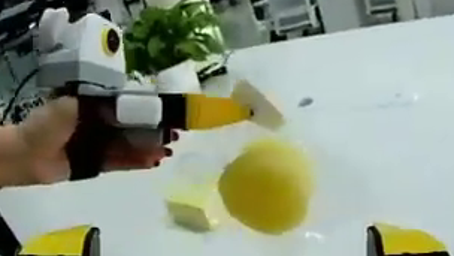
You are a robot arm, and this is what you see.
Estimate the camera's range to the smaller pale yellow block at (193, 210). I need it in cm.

42.0 centimetres.

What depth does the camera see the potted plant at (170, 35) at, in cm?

91.2 centimetres.

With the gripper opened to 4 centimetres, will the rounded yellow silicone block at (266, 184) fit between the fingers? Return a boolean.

False

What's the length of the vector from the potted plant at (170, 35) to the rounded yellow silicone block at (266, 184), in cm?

76.3 centimetres.

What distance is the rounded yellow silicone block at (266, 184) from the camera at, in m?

0.216 metres.

